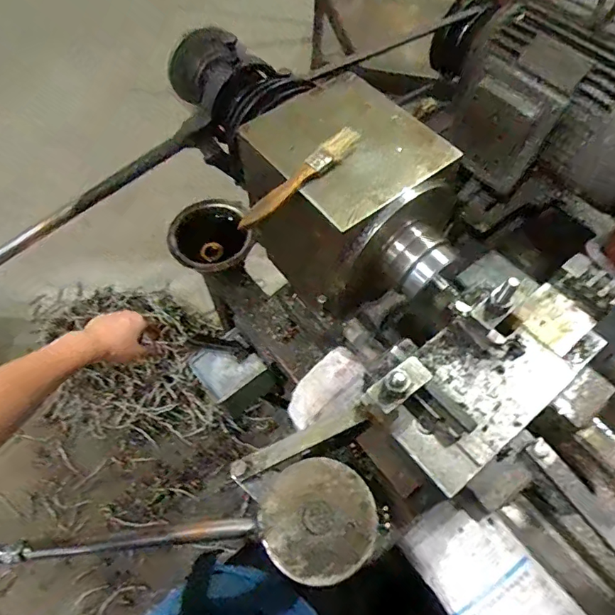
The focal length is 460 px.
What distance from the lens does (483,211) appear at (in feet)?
2.214

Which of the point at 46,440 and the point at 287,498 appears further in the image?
the point at 46,440

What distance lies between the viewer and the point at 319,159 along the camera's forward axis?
438mm

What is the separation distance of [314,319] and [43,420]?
1190 millimetres

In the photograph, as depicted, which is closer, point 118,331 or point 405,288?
point 405,288

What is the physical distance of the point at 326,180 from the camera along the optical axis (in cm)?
43.8

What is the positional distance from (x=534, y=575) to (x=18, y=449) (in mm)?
1347

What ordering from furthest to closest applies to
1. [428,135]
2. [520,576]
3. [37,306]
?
[37,306]
[520,576]
[428,135]

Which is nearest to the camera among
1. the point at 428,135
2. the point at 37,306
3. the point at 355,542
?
the point at 355,542

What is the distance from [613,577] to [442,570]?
166mm

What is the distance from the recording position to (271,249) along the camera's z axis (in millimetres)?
598

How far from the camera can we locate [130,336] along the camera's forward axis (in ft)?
2.036

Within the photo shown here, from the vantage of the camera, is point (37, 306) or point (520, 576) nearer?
point (520, 576)

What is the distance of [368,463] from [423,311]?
221 millimetres

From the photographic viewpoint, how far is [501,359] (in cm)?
45.5

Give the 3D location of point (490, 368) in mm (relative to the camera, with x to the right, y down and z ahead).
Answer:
(177, 59, 452)

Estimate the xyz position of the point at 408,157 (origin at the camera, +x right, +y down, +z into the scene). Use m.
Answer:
(0.098, -0.146, 0.447)

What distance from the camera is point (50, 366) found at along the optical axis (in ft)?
1.670

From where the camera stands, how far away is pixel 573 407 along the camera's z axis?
1.604ft

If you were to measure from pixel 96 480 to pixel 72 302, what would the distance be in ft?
1.895

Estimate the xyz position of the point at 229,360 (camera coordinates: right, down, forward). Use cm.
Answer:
(-12.3, 8.3, 73.2)

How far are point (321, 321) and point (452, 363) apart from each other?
0.162 metres

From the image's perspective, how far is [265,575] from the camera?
57.7 centimetres
